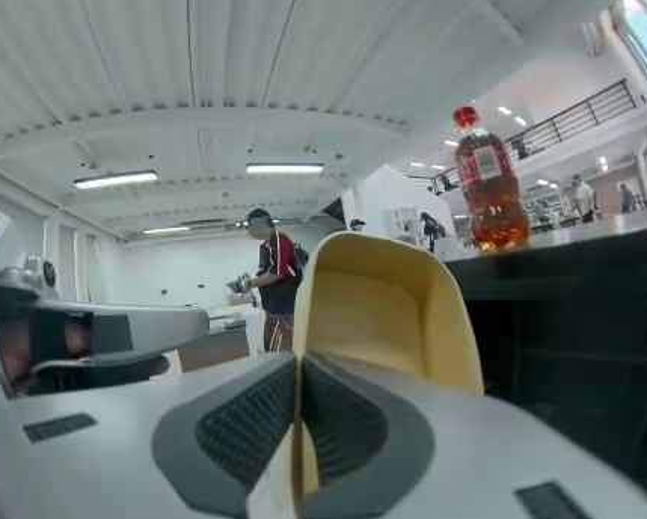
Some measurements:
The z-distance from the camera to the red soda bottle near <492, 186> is 20.1 cm.
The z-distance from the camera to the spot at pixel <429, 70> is 187.7 cm.
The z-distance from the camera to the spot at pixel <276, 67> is 158.3 cm.
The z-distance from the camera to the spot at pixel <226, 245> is 502.6 cm.
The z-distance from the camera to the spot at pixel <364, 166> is 389.5 cm.
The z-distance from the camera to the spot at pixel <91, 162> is 189.6 cm.
